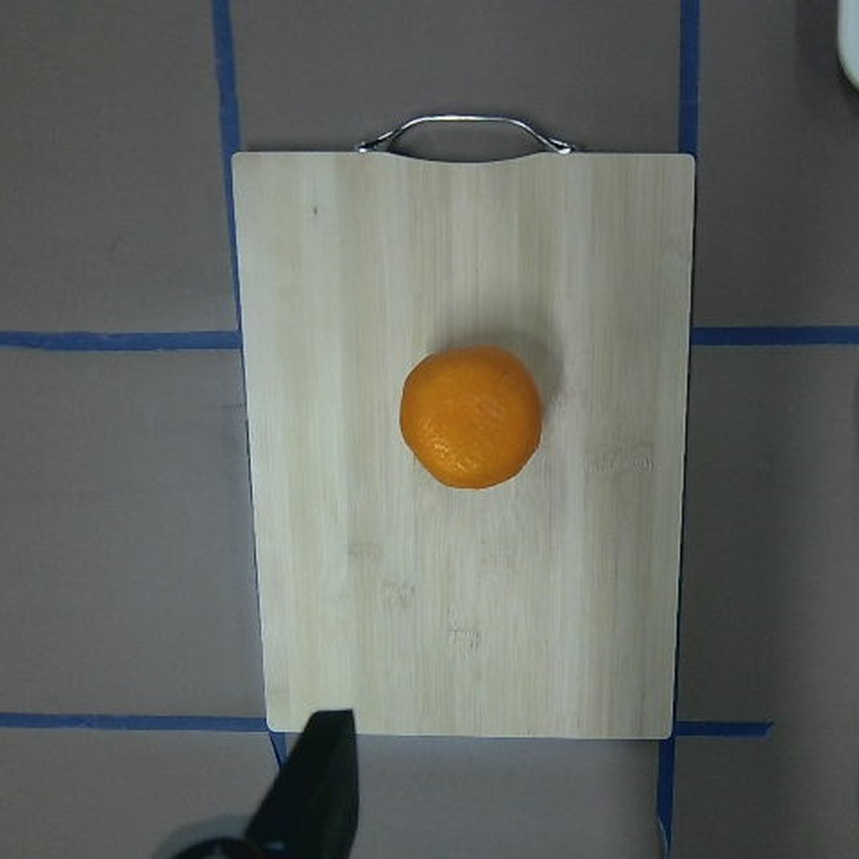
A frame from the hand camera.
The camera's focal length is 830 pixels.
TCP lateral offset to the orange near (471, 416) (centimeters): left: 4.5
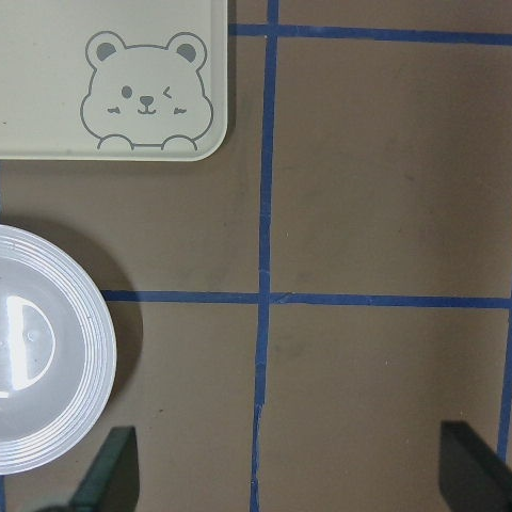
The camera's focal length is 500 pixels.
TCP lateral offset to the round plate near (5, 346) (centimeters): left: 23.5
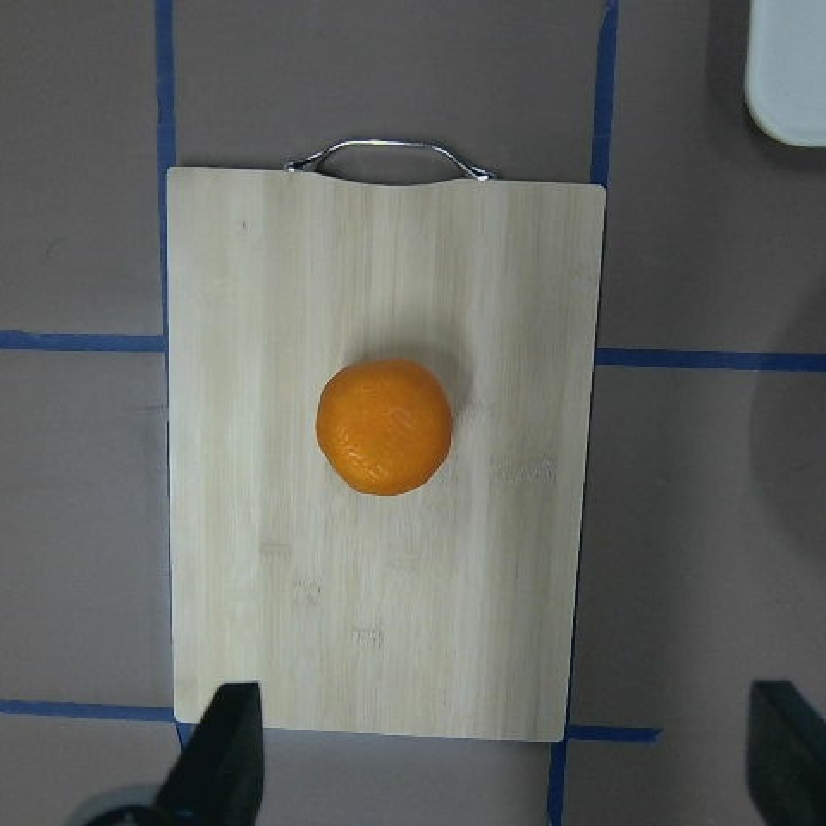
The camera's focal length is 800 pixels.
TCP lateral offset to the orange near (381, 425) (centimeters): left: 4.1
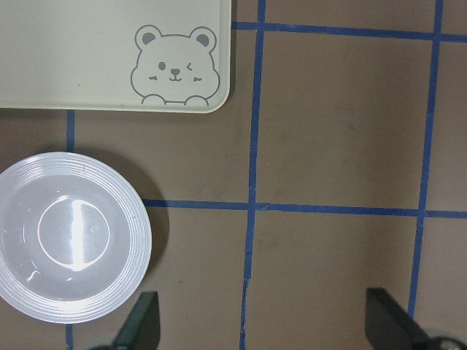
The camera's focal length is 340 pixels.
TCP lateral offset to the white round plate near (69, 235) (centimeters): left: 23.6
